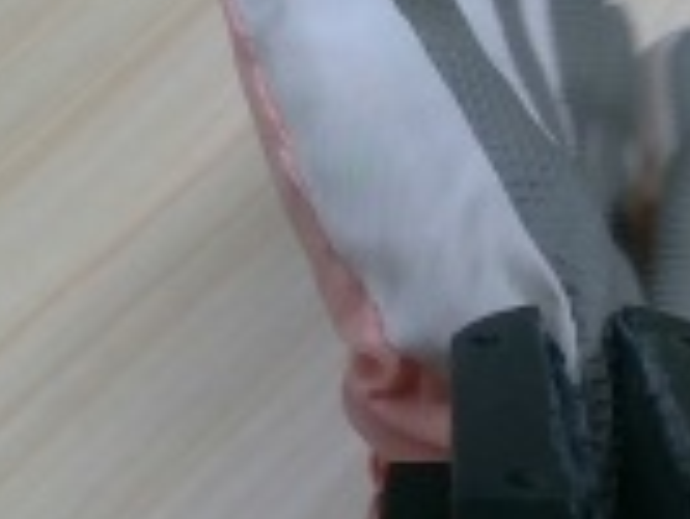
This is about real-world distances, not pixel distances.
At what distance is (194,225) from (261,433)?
5.5 cm

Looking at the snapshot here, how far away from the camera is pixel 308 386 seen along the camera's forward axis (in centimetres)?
23.8

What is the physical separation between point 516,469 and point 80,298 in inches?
7.58

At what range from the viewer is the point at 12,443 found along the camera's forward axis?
24.5 cm

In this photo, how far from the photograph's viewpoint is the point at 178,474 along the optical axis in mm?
234

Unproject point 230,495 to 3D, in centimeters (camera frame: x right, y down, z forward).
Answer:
(-2.2, 4.8, 23.0)

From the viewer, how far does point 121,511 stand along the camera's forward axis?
0.232 metres

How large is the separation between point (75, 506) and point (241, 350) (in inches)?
1.82

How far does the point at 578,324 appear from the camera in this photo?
123 millimetres

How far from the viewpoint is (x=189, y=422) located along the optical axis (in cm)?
24.0

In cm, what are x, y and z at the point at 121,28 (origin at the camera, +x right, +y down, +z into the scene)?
(-5.5, -5.8, 29.7)

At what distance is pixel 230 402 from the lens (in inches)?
9.45

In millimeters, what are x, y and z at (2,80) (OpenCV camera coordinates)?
(-83, -44, 295)

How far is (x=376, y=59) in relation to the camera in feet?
0.436

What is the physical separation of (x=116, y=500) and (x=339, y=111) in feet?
0.419

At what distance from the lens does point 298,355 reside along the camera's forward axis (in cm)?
24.2
